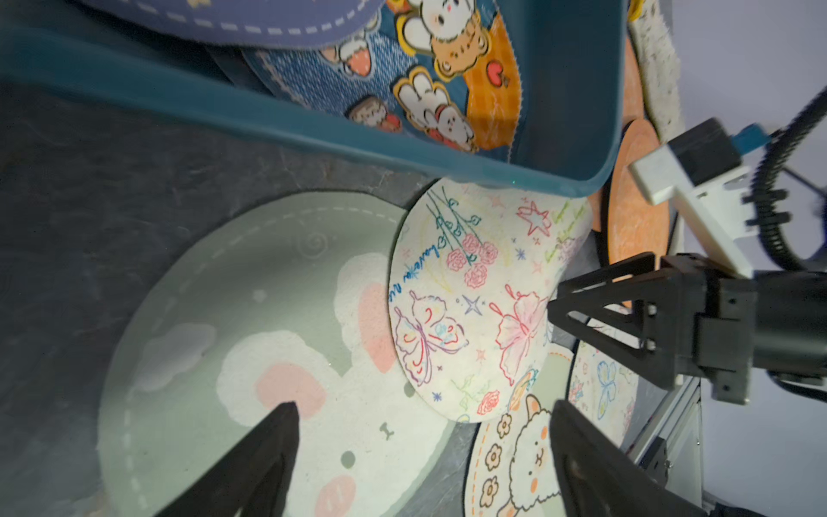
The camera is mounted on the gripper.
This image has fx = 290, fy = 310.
Q1. How much left-right adjustment before the fingers are lined up with the white flower-drawn coaster seen at (486, 244)? Roughly is fine.
A1. Right 5 cm.

